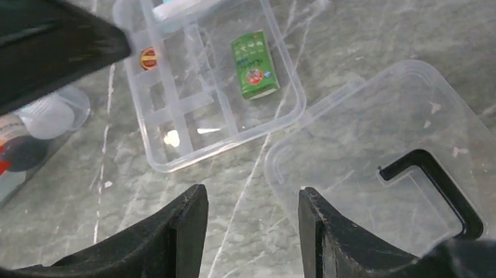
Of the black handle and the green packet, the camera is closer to the black handle.
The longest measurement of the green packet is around 60 mm.
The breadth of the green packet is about 34 mm.
